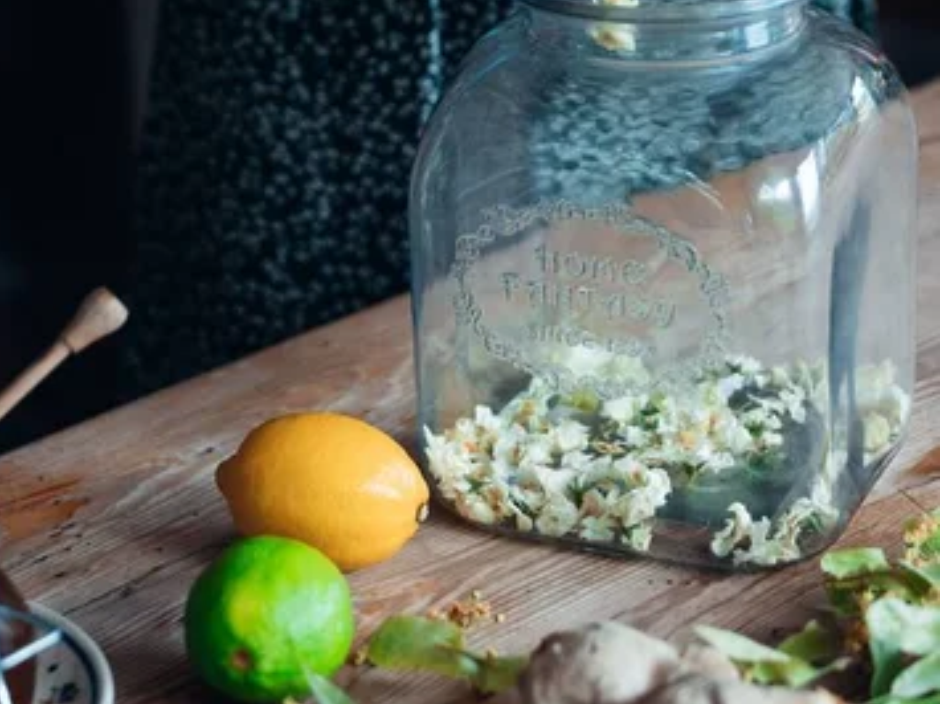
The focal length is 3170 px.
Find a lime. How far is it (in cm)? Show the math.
Position in the image: (268, 620)
Edge pixels: (197, 670), (337, 570)
Apparent size = sqrt((337 - 197)**2 + (670 - 570)**2) = 172 px
Real size ~ 5.4 cm
Distance from the camera = focal length * real size / apparent size = 3170 * 5.4 / 172 = 99.5 cm
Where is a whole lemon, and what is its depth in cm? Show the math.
Position in the image: (327, 485)
Edge pixels: (223, 464), (424, 509)
Apparent size = sqrt((424 - 223)**2 + (509 - 464)**2) = 206 px
Real size ~ 7.0 cm
Distance from the camera = focal length * real size / apparent size = 3170 * 7.0 / 206 = 107.7 cm
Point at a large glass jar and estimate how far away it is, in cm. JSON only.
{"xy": [665, 255], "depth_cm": 110.4}
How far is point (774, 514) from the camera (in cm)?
108.7
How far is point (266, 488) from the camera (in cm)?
107.4
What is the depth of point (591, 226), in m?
1.118
